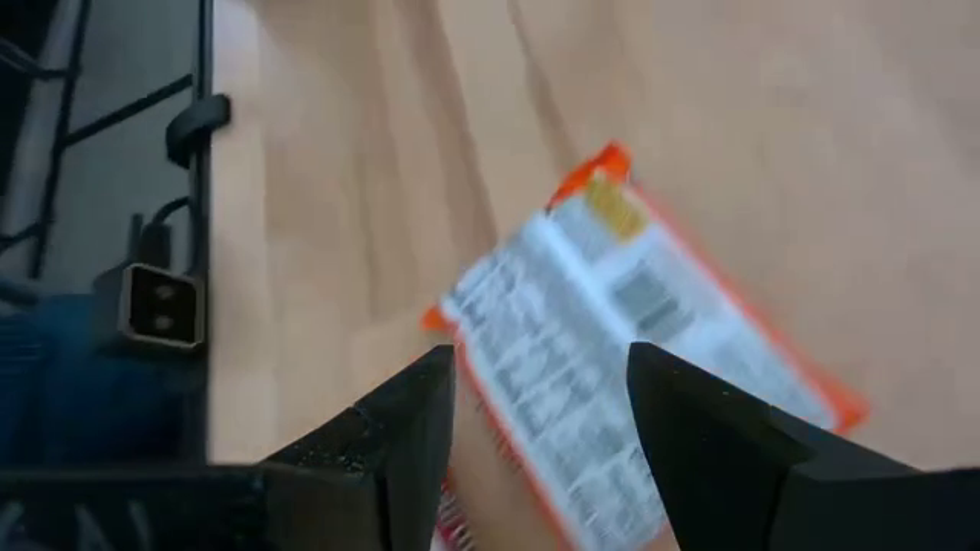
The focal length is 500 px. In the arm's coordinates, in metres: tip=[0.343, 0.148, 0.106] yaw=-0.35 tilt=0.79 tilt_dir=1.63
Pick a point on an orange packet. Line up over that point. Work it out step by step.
Orange packet: at (643, 328)
Going straight down, the gripper lands at: (599, 398)
Error right in the picture ≈ 0.017 m
Error up in the picture ≈ 0.023 m
Picture right, in the arm's axes = (cos(yaw), sin(yaw)) = (cos(-0.35), sin(-0.35)) = (0.939, -0.343)
Picture up, in the arm's axes = (-sin(yaw), cos(yaw)) = (0.343, 0.939)
Move = error right · picture right + error up · picture up = 0.017 · (0.939, -0.343) + 0.023 · (0.343, 0.939) = (0.024, 0.016) m
Goal = tip + move = (0.343, 0.148) + (0.024, 0.016) = (0.367, 0.164) m
Distance to move = √(0.024² + 0.016²) = 0.029 m
Lined up before the move (within 0.02 m)? 0.029 ≥ 0.02, so no
